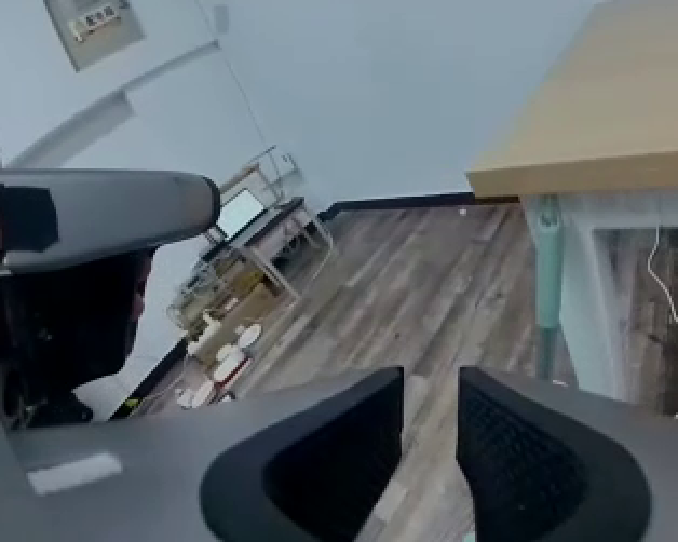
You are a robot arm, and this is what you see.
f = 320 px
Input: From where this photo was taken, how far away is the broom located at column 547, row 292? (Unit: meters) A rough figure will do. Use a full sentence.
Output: From the lens, the broom located at column 547, row 292 is about 0.22 meters away.
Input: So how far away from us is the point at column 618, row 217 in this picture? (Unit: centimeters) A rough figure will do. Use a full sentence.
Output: From the lens, the point at column 618, row 217 is about 18 centimeters away.
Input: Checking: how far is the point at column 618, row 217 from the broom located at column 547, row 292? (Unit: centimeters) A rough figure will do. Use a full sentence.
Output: The broom located at column 547, row 292 lies at a distance from the point at column 618, row 217 of about 8 centimeters.
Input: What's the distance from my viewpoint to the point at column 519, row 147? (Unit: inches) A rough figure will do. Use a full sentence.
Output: The point at column 519, row 147 sits 8 inches from the camera.
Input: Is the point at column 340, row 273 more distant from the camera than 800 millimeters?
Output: yes
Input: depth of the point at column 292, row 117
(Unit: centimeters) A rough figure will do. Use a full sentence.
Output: In camera coordinates, the point at column 292, row 117 has a depth of 196 centimeters.
